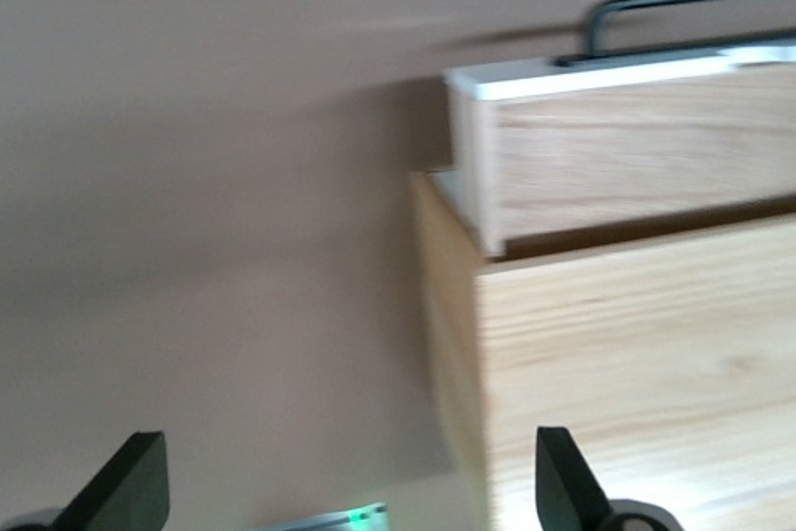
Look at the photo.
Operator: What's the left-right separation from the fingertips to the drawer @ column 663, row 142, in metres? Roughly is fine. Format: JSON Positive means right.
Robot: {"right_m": 0.18}
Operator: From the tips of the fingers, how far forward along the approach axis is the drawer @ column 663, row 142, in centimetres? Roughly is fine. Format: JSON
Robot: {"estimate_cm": 24}
